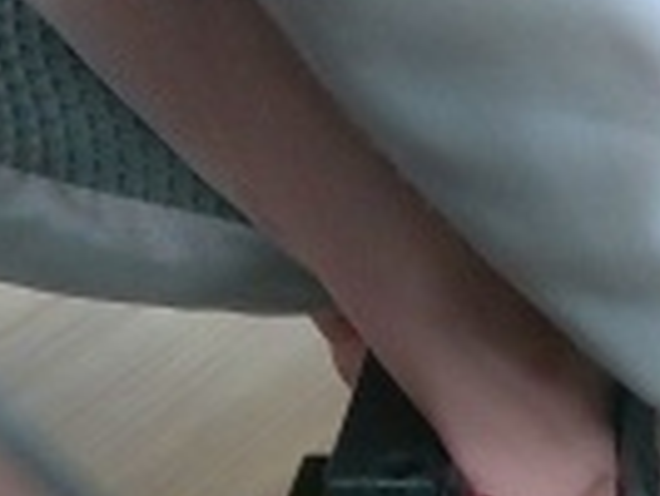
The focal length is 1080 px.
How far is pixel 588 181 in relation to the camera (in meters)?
0.057

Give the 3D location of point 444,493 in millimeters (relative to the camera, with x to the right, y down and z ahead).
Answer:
(8, 18, 78)

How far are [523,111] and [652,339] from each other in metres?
0.017

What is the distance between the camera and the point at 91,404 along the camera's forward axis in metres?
0.278

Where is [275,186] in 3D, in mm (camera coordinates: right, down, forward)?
(-3, -4, 78)

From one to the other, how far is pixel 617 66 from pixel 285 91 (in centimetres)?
2.6

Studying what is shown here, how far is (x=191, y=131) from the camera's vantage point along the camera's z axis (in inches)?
3.16

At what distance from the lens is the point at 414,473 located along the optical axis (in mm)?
78

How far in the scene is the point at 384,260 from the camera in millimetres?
76

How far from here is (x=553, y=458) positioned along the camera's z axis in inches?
3.02

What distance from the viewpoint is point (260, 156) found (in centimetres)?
7.7

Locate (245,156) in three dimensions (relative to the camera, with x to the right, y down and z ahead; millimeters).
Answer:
(-5, -6, 78)

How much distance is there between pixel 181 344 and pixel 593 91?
24.1cm

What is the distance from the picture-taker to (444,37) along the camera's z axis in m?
0.055

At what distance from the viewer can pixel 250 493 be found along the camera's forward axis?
10.77 inches

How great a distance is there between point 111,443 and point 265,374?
0.042 metres
